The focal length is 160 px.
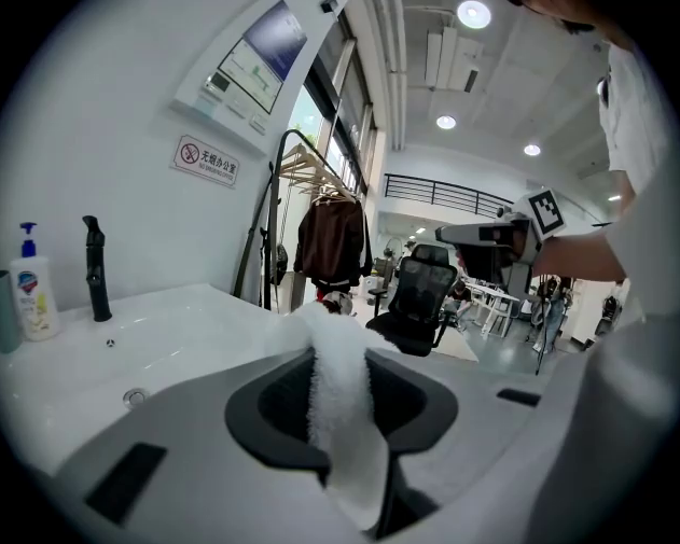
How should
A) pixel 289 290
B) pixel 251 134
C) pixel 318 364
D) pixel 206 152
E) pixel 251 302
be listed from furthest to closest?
pixel 289 290, pixel 251 302, pixel 251 134, pixel 206 152, pixel 318 364

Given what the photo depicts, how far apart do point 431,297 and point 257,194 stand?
1.50 meters

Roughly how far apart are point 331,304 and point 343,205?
866 mm

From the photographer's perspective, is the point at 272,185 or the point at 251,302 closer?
the point at 272,185

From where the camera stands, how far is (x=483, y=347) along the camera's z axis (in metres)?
2.02

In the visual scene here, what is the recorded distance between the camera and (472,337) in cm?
233.2

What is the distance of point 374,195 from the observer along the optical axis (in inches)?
167.92

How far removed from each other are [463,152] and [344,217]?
6.39 meters

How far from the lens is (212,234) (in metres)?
0.50

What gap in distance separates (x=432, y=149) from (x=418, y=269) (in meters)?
5.82

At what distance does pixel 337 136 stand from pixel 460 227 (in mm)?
2382

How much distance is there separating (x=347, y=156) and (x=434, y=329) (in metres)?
2.68

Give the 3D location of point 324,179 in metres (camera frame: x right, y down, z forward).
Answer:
(-0.095, -0.588, 0.943)

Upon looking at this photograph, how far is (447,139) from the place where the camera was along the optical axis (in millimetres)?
4118

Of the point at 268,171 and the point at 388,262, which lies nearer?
the point at 268,171

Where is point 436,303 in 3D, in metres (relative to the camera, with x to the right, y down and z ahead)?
(0.858, 0.278, 1.303)

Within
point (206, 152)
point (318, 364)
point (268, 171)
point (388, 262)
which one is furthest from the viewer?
point (388, 262)

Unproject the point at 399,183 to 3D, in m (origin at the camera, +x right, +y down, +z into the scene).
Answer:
(2.061, -3.072, 5.047)

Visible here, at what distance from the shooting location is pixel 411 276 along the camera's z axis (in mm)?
1485

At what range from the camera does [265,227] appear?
672 millimetres

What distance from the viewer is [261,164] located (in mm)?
593

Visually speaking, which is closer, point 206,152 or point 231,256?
point 206,152

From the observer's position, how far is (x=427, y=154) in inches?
179.07
